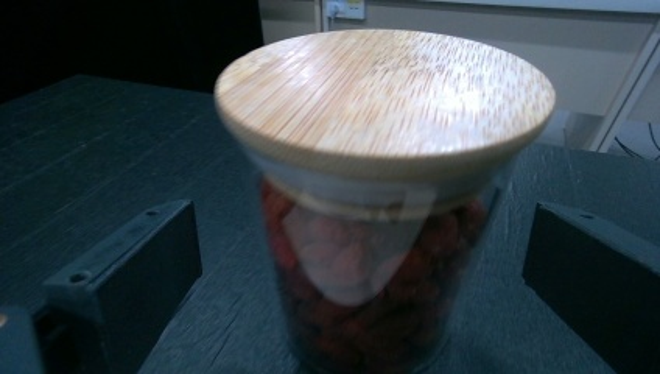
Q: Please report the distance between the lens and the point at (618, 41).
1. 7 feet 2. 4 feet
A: 2. 4 feet
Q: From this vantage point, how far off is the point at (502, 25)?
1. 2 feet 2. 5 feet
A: 2. 5 feet
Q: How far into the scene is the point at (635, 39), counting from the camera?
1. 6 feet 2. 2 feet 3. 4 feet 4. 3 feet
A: 3. 4 feet
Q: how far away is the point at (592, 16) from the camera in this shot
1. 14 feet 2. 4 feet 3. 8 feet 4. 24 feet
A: 2. 4 feet
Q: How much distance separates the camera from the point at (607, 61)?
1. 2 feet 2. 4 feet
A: 2. 4 feet
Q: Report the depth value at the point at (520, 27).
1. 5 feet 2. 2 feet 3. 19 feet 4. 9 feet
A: 1. 5 feet
